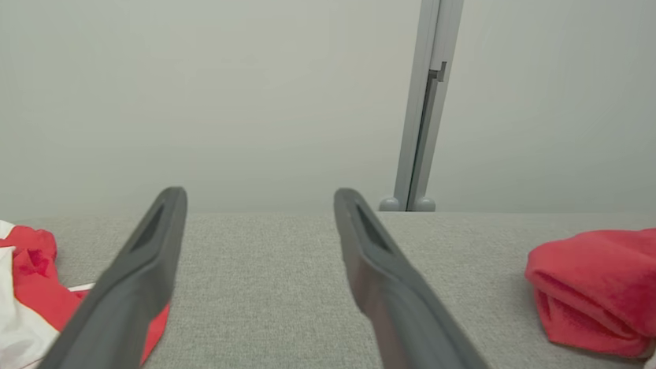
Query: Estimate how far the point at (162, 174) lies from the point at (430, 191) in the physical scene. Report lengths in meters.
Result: approximately 0.523 m
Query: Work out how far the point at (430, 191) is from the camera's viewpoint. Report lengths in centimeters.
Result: approximately 79.5 cm
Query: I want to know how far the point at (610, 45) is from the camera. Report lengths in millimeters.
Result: approximately 708 mm
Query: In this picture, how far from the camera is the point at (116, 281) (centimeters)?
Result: approximately 7.0 cm
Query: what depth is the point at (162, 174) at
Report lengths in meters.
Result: approximately 0.706 m
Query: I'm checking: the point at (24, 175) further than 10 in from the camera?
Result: yes
